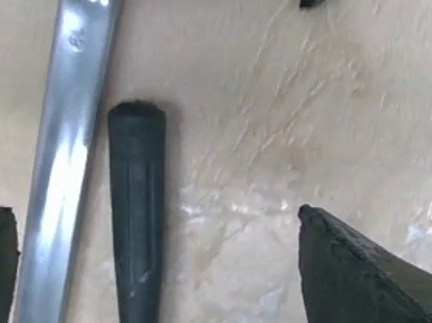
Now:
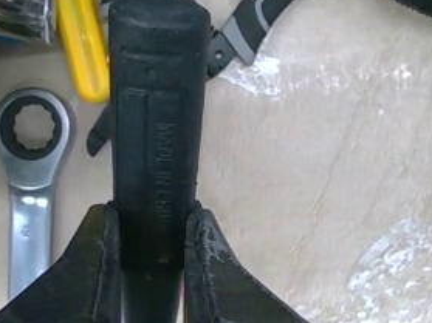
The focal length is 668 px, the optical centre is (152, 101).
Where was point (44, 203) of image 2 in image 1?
[107, 4]
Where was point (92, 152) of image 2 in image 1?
out of view
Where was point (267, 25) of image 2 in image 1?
out of view
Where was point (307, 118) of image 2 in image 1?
out of view
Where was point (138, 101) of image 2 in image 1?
moved
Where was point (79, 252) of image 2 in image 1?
on the gripper
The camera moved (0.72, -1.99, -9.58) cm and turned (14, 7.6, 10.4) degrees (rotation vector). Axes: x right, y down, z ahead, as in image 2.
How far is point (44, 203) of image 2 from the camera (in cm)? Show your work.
Same point in image 1: (107, 4)
Lens distortion: small
Without the rotation = (107, 4) rotated by (-14, -7.6, -10.4) degrees = (15, 185)
Parallax in x = 15 - 44 = -29 px
Pixels from centre = 15 - 152 = -137 px
Depth = (focal length * move right - pixels from centre * move ahead) / parallax = (668 * 0.72 - (-137) * (-9.58)) / (-29) = (480.96 - 1312.46) / (-29) = -831.5 / (-29) = 28.7 cm
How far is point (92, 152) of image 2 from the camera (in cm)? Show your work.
Same point in image 1: out of view, so can't triangulate
Depth ≈ 29.3 cm
